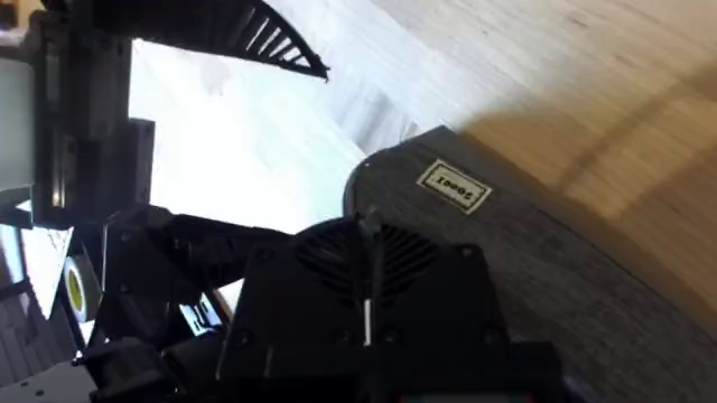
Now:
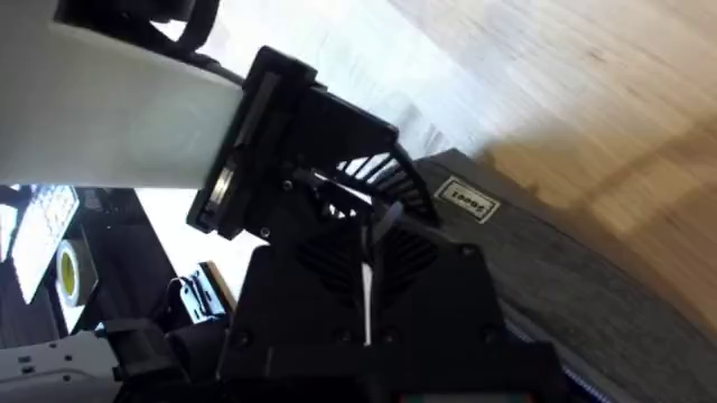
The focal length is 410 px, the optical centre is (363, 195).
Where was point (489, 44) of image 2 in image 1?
[456, 18]
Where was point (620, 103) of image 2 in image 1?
[605, 73]
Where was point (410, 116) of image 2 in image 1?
[382, 109]
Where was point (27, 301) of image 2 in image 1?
[46, 317]
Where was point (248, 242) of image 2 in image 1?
hidden
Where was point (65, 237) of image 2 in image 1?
[68, 255]
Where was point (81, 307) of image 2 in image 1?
[91, 322]
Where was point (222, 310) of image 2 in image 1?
[219, 322]
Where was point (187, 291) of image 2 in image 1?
[185, 303]
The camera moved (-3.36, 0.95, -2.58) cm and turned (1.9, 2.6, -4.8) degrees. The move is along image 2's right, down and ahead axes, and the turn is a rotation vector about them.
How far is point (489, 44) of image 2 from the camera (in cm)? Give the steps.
Same point in image 1: (456, 18)
Lens distortion: small
With the camera's turn undone = (456, 18) rotated by (-1.9, -2.6, 4.8) degrees = (449, 43)
Disparity in x = 449 − 489 = -40 px
Pixels from centre = 449 − 363 = 86 px
Depth = (focal length × move right − pixels from centre × move ahead) / disparity = (410 × (-3.36) − 86 × (-2.58)) / (-40) = (-1377.6 − (-221.88)) / (-40) = -1155.72 / (-40) = 28.9 cm
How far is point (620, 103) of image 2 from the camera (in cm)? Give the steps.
Same point in image 1: (605, 73)
Lens distortion: small
With the camera's turn undone = (605, 73) rotated by (-1.9, -2.6, 4.8) degrees = (587, 110)
Disparity in x = 587 − 620 = -33 px
Pixels from centre = 587 − 363 = 224 px
Depth = (focal length × move right − pixels from centre × move ahead) / disparity = (410 × (-3.36) − 224 × (-2.58)) / (-33) = (-1377.6 − (-577.92)) / (-33) = -799.68 / (-33) = 24.2 cm
